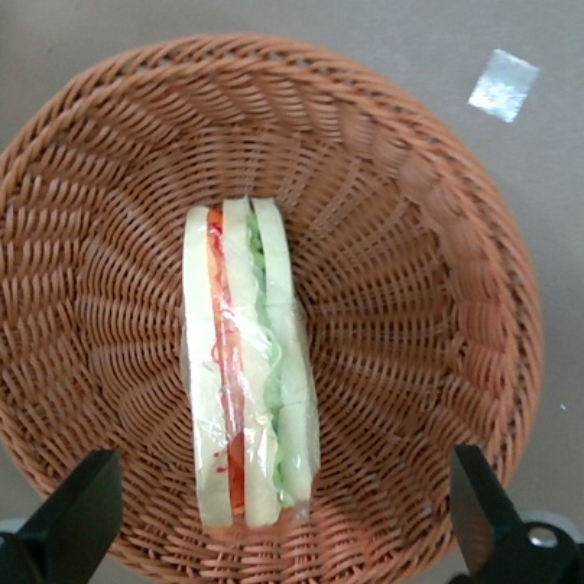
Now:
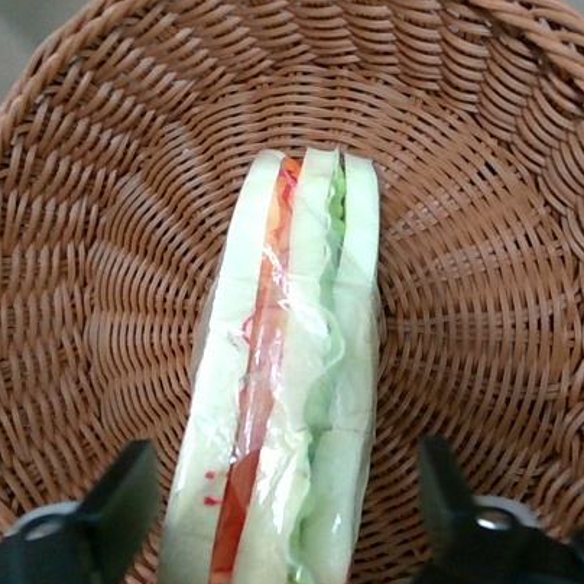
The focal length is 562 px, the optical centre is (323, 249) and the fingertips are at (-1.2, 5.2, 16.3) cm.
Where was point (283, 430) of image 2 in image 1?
[253, 415]
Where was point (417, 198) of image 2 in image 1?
[312, 216]
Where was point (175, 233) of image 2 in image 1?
[139, 276]
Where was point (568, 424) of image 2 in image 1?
[453, 347]
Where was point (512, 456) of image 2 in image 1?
[421, 377]
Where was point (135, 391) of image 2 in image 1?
[142, 399]
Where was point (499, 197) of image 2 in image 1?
[371, 201]
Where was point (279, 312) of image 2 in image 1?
[233, 335]
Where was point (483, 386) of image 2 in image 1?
[391, 336]
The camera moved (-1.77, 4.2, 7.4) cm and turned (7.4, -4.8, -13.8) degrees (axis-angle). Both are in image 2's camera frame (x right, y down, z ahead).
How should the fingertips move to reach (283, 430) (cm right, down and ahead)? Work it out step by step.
In image 1: (253, 415)
Lens distortion: small
Without the rotation = (253, 415) rotated by (-7.4, 4.8, 13.8) degrees = (250, 478)
Disparity in y = 478 − 430 = 48 px
Pixels from centre = 478 − 249 = 229 px
Depth = (focal length × move down − pixels from centre × move ahead) ÷ disparity = (562 × 4.2 − 229 × 7.4) ÷ 48 = (2360.4 − 1694.6) ÷ 48 = 665.8 ÷ 48 = 13.9 cm
Right of the camera = (x − centre x) × depth ÷ focal length = (283 − 323) × 13.9 ÷ 562 = -1.0 cm
Down from the camera = (y − centre y) × depth ÷ focal length = (430 − 249) × 13.9 ÷ 562 = 4.5 cm
From the fingertips = (right, down, depth) − fingertips = (-1.0, 4.5, 13.9) − (-1.2, 5.2, 16.3) = (0.2, -0.7, -2.4) cm
Between the fingers? maybe
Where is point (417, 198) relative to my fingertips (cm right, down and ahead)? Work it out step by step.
In image 1: (312, 216)
Lens distortion: small
Without the rotation = (312, 216) rotated by (-7.4, 4.8, 13.8) degrees = (358, 292)
Disparity in y = 292 − 198 = 94 px
Pixels from centre = 292 − 249 = 43 px
Depth = (focal length × move down − pixels from centre × move ahead) ÷ disparity = (562 × 4.2 − 43 × 7.4) ÷ 94 = (2360.4 − 318.2) ÷ 94 = 2042.2 ÷ 94 = 21.7 cm
Right of the camera = (x − centre x) × depth ÷ focal length = (417 − 323) × 21.7 ÷ 562 = 3.6 cm
Down from the camera = (y − centre y) × depth ÷ focal length = (198 − 249) × 21.7 ÷ 562 = -2.0 cm
From the fingertips = (right, down, depth) − fingertips = (3.6, -2.0, 21.7) − (-1.2, 5.2, 16.3) = (4.8, -7.2, 5.4) cm
Between the fingers? no
